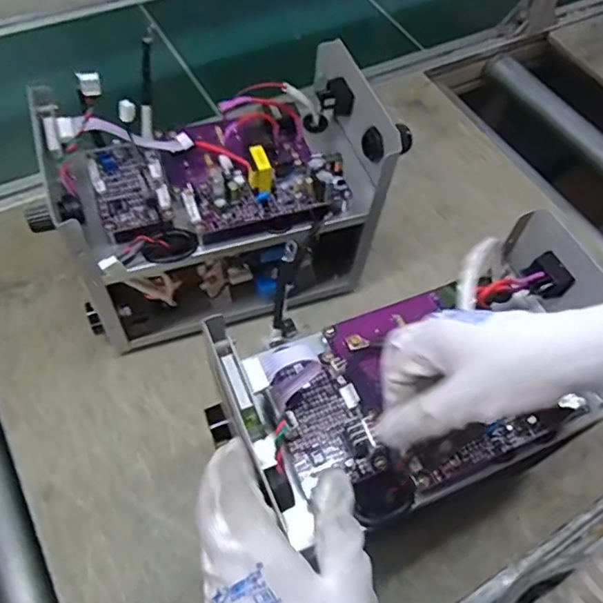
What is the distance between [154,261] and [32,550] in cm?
27.8

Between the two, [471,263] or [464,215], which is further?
[464,215]

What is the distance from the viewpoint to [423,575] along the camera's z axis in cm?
48.4

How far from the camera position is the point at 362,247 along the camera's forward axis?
1.819ft

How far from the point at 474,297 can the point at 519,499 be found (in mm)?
236

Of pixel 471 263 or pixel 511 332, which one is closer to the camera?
pixel 511 332

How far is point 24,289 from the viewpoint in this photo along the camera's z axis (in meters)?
0.61

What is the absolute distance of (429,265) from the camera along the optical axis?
2.166 feet

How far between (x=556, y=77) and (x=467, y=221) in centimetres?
40.2

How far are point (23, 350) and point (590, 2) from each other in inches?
43.02

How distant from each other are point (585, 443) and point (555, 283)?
235 mm

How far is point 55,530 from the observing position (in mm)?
483

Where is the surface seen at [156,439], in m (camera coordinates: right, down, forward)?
(-0.140, 0.133, 0.530)

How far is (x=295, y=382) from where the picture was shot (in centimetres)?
38.0

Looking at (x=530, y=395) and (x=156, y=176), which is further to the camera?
(x=156, y=176)

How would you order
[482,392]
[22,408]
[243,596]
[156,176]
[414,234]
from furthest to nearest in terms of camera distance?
1. [414,234]
2. [22,408]
3. [156,176]
4. [482,392]
5. [243,596]

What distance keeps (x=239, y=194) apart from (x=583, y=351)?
307mm

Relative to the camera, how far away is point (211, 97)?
81.0 centimetres

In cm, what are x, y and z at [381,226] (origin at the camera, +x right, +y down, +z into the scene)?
(9.9, -9.3, 68.3)

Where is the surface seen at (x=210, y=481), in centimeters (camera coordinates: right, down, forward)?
(-5.2, 10.3, 31.4)

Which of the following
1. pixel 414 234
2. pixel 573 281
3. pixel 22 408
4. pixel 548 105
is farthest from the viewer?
pixel 548 105

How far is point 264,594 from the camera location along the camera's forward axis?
0.859 ft

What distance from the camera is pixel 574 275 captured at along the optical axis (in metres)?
0.41
